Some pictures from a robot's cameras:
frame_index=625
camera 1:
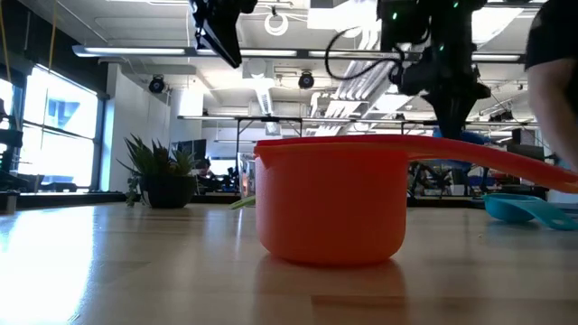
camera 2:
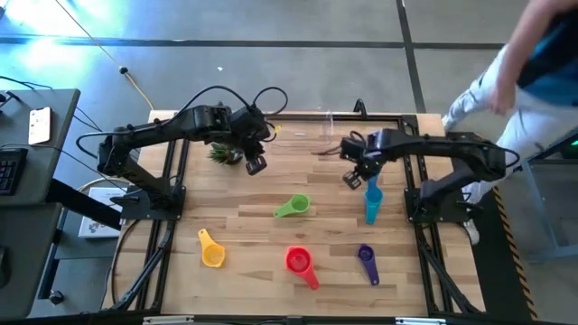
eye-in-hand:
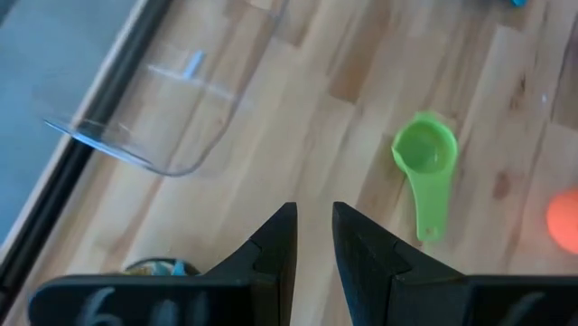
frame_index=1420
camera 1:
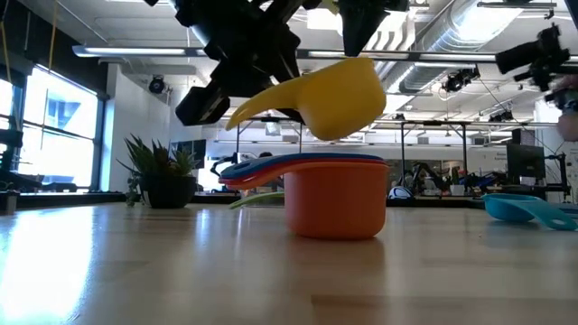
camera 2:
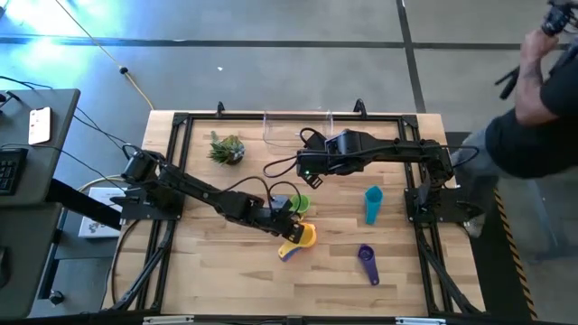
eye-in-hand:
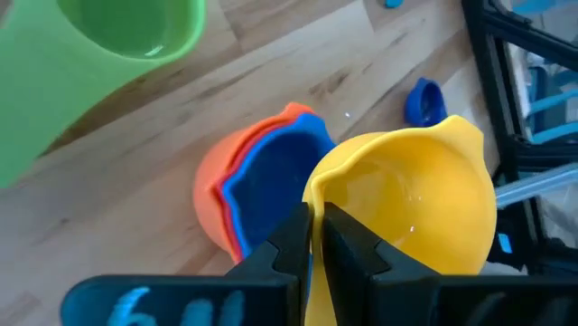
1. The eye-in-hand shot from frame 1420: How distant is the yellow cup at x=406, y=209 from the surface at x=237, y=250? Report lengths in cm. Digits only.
8.0
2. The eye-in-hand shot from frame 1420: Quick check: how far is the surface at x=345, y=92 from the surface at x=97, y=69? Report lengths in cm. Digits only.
18.9
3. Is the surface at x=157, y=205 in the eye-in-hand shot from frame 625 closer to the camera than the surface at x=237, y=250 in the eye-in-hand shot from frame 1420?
no
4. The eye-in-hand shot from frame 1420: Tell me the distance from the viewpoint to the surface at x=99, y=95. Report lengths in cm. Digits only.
12.3
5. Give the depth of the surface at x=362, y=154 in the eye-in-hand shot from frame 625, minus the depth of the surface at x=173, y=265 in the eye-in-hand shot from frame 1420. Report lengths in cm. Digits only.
18.1
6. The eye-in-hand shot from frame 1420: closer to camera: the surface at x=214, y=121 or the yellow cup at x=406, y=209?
yellow cup at x=406, y=209
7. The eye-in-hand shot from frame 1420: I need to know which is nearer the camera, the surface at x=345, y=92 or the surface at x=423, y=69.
surface at x=345, y=92
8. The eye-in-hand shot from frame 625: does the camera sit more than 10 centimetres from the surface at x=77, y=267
yes
